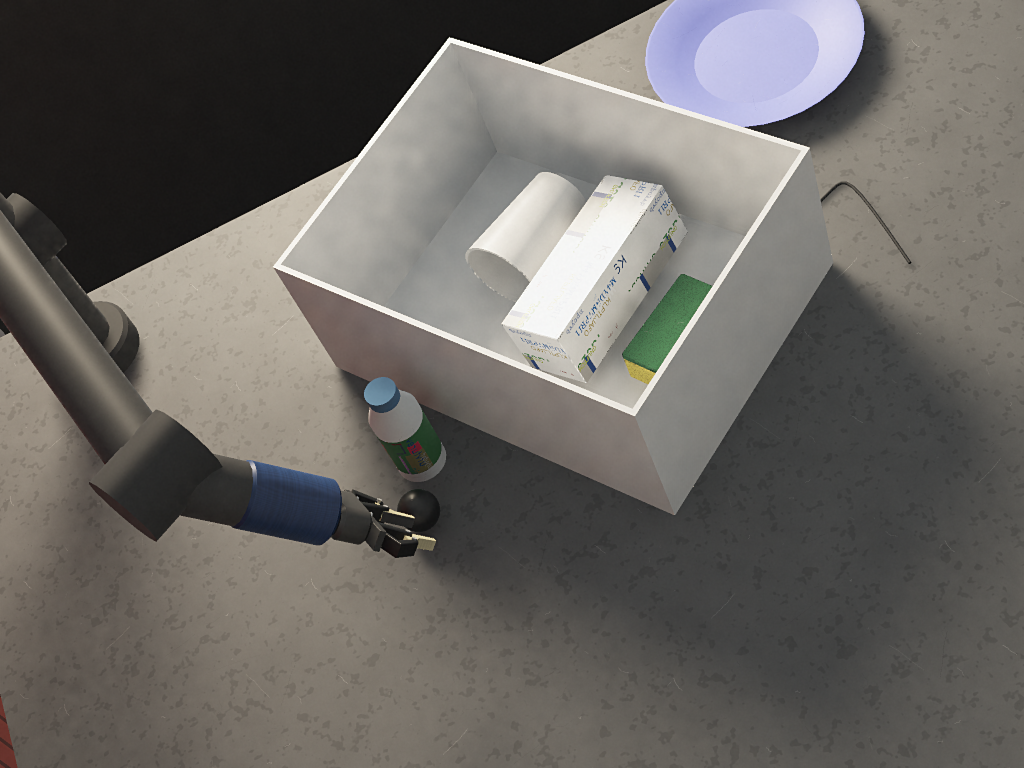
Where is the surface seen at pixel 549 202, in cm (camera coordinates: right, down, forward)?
(3.6, -17.6, 172.6)

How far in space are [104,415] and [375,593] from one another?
1.134 ft

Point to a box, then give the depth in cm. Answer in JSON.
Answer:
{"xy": [595, 277], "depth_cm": 164.9}

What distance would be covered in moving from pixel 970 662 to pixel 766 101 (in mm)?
645

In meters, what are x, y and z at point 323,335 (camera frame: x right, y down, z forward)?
(-0.183, -0.047, 1.725)

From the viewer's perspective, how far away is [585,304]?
1.64 m

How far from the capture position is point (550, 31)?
2.40m

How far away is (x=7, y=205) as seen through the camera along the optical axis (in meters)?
1.70

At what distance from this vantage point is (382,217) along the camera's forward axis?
1.75m

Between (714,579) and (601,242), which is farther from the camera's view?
(601,242)

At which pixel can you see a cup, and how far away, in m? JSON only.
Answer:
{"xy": [525, 235], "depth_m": 1.706}

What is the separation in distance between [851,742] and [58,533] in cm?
80.8

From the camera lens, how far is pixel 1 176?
7.322 ft

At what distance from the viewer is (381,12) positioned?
2.27 metres

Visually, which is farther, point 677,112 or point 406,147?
point 406,147

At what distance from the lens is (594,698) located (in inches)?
59.47

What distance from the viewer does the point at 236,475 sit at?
4.580 feet

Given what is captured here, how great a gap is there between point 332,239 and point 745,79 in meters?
0.47

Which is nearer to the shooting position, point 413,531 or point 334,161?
point 413,531
